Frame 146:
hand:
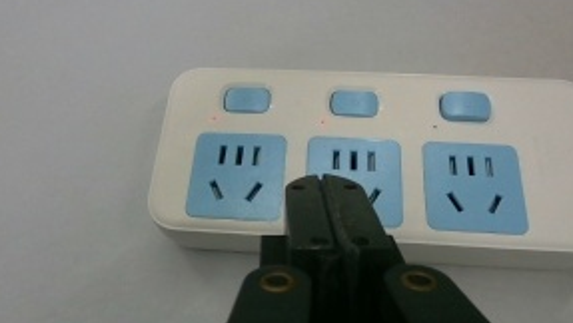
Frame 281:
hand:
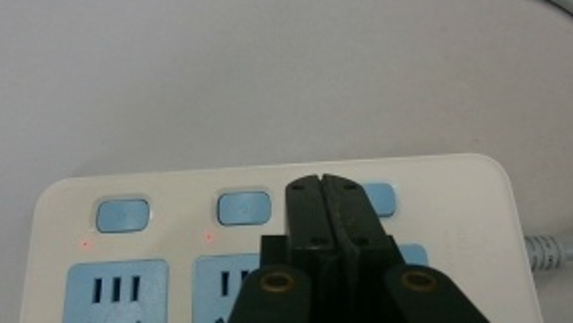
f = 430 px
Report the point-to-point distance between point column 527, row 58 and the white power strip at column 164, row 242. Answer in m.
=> 0.180 m
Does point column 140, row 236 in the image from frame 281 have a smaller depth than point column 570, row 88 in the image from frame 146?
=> yes
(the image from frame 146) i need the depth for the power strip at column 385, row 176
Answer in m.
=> 0.155 m
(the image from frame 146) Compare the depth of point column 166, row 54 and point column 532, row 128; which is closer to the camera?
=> point column 532, row 128
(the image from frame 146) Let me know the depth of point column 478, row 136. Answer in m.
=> 0.162 m
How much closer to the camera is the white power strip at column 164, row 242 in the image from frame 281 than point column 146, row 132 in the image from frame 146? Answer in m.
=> 0.057 m
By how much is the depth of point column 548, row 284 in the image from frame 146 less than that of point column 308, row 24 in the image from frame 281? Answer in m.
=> 0.048 m
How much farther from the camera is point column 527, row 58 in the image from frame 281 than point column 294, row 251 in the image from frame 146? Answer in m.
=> 0.120 m
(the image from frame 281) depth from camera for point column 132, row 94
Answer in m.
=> 0.200 m
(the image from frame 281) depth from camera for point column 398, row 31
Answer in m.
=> 0.210 m
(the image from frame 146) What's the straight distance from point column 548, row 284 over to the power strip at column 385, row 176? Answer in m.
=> 0.078 m
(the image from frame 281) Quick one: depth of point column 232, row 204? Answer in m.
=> 0.148 m
